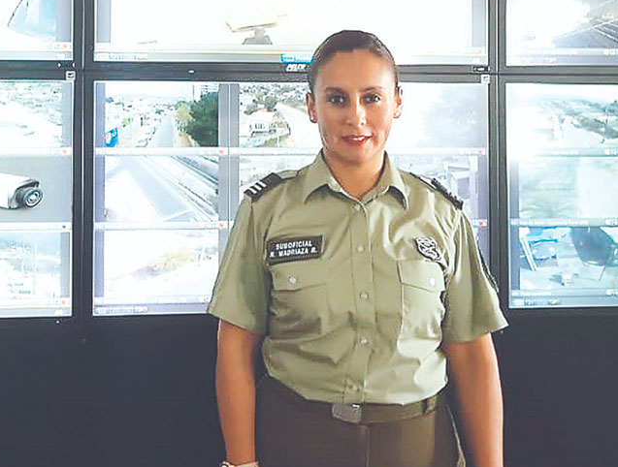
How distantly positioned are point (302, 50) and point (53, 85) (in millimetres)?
704

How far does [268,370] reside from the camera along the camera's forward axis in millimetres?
1549

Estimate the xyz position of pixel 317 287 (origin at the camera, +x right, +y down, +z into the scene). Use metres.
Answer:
(0.02, 0.11, 1.47)

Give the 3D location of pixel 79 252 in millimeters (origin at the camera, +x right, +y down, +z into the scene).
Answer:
(-641, 53, 2051)

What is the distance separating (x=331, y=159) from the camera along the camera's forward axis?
1.56 m

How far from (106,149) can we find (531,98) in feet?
4.07

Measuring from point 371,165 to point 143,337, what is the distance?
0.95 m

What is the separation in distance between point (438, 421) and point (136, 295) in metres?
0.97

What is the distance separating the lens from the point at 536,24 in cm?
218

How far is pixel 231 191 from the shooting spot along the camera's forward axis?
2113 mm

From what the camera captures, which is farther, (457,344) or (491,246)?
(491,246)

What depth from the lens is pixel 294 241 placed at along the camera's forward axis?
4.95 feet

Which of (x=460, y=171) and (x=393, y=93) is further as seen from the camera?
(x=460, y=171)

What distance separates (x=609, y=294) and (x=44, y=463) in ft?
5.66

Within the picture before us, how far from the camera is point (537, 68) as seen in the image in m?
2.16

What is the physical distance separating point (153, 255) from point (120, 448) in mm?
570

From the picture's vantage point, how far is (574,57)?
218 cm

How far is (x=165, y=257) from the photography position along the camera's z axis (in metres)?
2.09

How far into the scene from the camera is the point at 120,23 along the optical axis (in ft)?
6.81

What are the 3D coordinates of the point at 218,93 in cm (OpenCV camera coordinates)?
(-26, -40, 210)

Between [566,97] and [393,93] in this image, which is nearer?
[393,93]
